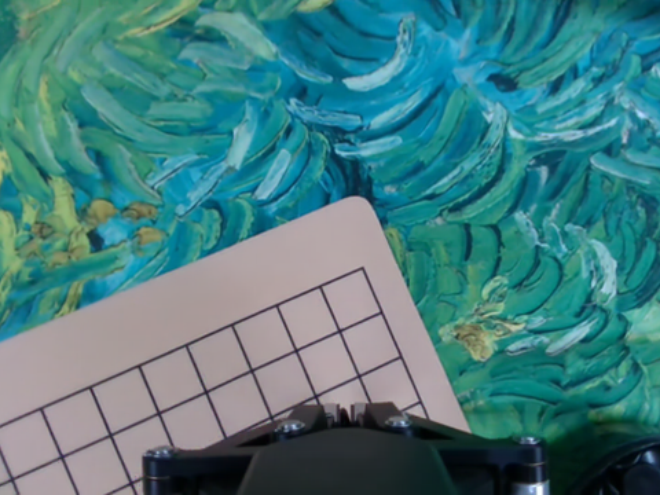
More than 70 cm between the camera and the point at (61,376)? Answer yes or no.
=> No
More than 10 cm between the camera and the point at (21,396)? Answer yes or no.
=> Yes
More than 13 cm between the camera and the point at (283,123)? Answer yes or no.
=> Yes
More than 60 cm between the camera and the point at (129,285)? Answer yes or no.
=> No
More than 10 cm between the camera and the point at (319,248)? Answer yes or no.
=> Yes
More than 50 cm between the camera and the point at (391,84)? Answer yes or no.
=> No
